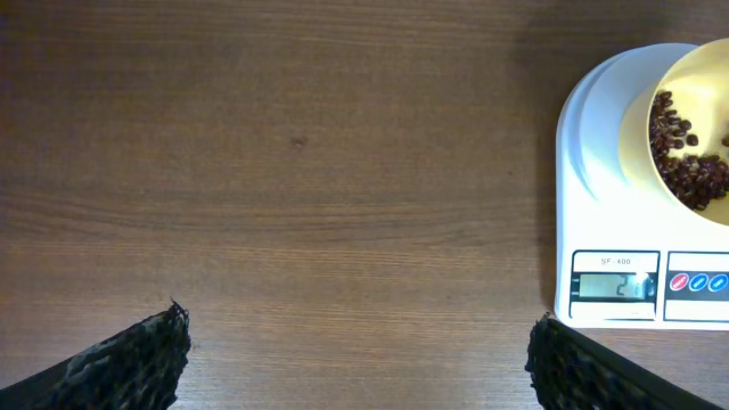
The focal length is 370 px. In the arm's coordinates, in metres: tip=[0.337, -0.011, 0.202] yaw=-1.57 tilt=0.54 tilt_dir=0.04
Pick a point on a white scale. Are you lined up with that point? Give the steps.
White scale: pixel (641, 254)
Where the gripper would land: (369, 268)
Gap right in the picture ≈ 0.213 m
Gap up in the picture ≈ 0.015 m
Picture right, in the arm's axes = (cos(yaw), sin(yaw)) = (cos(-1.57), sin(-1.57)) = (0.001, -1.000)
Picture up, in the arm's axes = (-sin(yaw), cos(yaw)) = (1.000, 0.001)
Move = gap right × picture right + gap up × picture up = 0.213 × (0.001, -1.000) + 0.015 × (1.000, 0.001) = (0.015, -0.213) m
Target = tip + move = (0.337, -0.011) + (0.015, -0.213) = (0.352, -0.224) m
Length of the move = √(0.015² + (-0.213)²) = 0.214 m
Lined up (within 0.02 m)? 0.214 ≥ 0.02, so no
